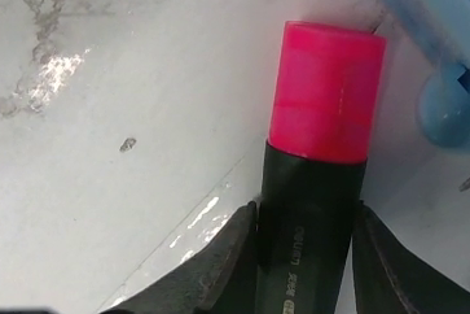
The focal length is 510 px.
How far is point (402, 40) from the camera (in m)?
0.136
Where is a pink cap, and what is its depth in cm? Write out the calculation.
Position in the image: (330, 64)
Opposite edges: (315, 158), (336, 28)
Size in pixels = sqrt((336 - 315)**2 + (158 - 28)**2) = 132 px
Physical size ~ 3.2 cm
Depth = focal length * physical size / size in pixels = 510 * 3.2 / 132 = 12.4 cm
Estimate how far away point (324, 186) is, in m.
0.131
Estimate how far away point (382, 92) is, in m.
0.141
